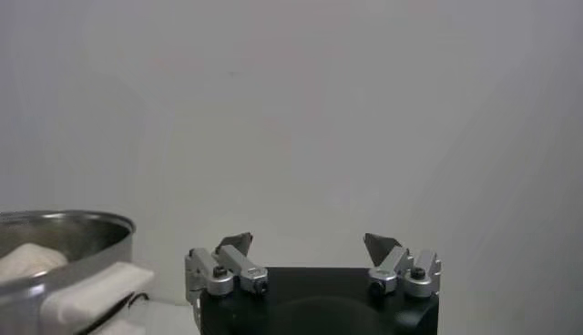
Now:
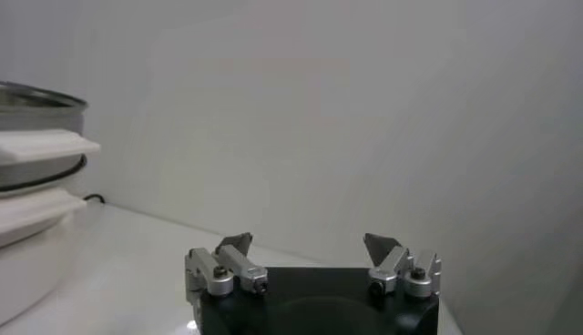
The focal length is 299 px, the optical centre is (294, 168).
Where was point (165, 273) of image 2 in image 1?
out of view
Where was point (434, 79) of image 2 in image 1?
[455, 138]
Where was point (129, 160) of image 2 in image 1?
[169, 255]
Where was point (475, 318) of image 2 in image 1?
out of view
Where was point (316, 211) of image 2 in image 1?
hidden
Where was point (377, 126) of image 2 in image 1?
[407, 191]
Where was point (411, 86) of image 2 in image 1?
[433, 148]
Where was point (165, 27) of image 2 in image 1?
[190, 128]
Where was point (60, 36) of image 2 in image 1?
[98, 150]
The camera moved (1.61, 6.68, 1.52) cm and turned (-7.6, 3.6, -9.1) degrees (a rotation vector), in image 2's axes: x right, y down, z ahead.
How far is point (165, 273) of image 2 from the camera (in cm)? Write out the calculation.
In image 1: out of view, so can't triangulate
Depth by eye ≈ 43.4 cm
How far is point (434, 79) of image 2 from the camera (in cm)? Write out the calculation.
In image 1: (455, 138)
Lens distortion: small
Without the rotation = (455, 138) rotated by (7.6, -3.6, 9.1) degrees = (440, 123)
Parallax in y = 123 - 79 = 44 px
Pixels from centre = 123 - 168 = -45 px
Depth = (focal length · move down - pixels from centre · move ahead) / parallax = (299 · 6.68 - (-45) · 1.52) / 44 = (1997.32 - (-68.4)) / 44 = 2065.72 / 44 = 46.9 cm
